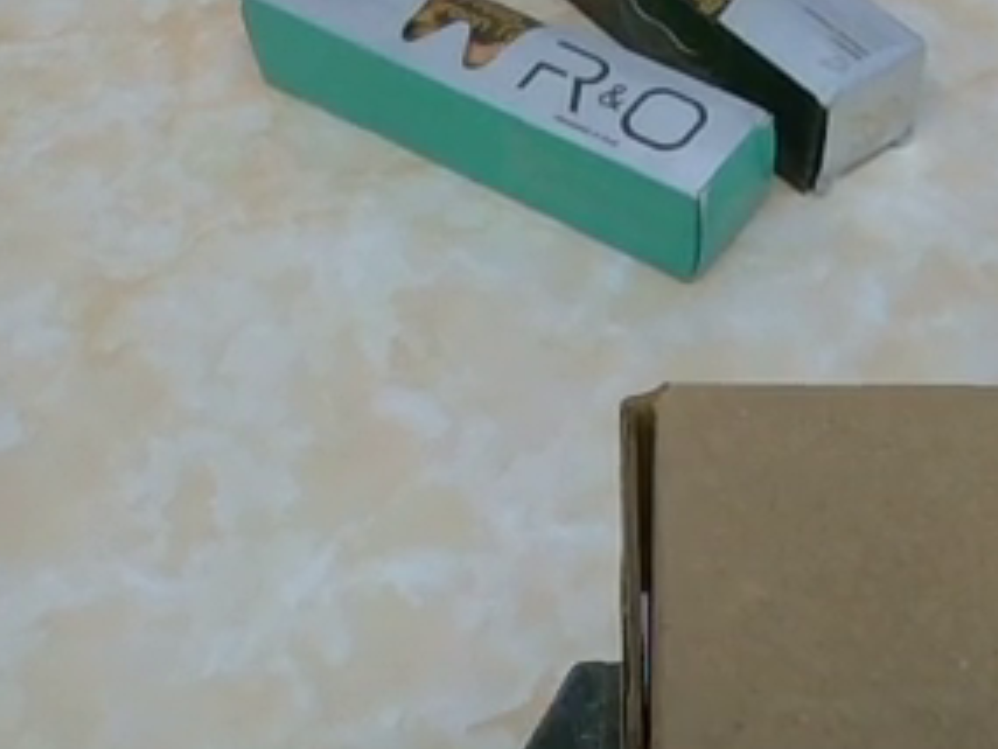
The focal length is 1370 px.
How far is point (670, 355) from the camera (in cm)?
43.7
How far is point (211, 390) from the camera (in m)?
0.431
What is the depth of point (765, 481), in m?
0.108
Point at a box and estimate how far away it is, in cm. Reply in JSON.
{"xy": [579, 127], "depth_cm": 43.2}
